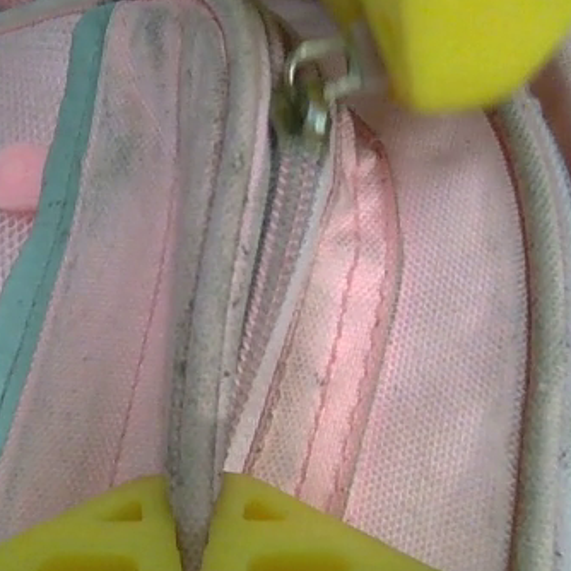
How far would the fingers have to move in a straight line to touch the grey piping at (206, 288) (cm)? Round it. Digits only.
3
